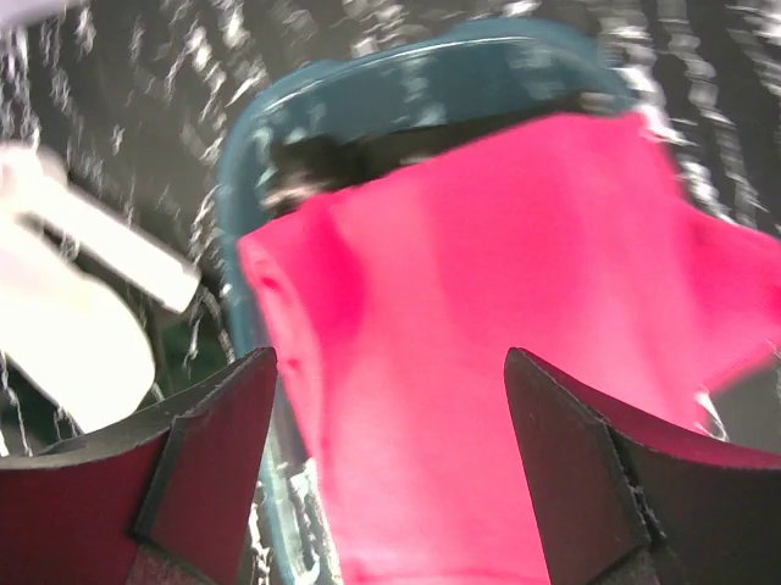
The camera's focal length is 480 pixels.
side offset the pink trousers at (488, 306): Right by 2.1 inches.
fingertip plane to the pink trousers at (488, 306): 3.3 inches.
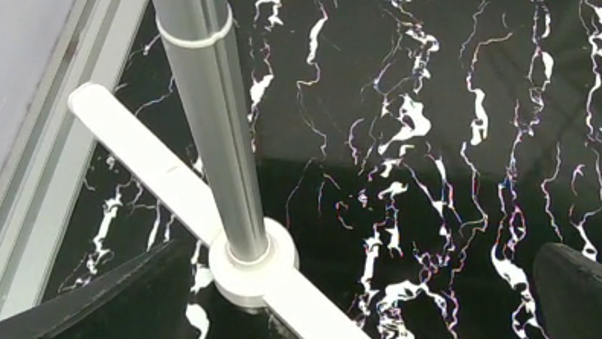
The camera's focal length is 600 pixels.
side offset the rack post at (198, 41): Left by 2.1 inches.
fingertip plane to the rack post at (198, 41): 2.8 inches.
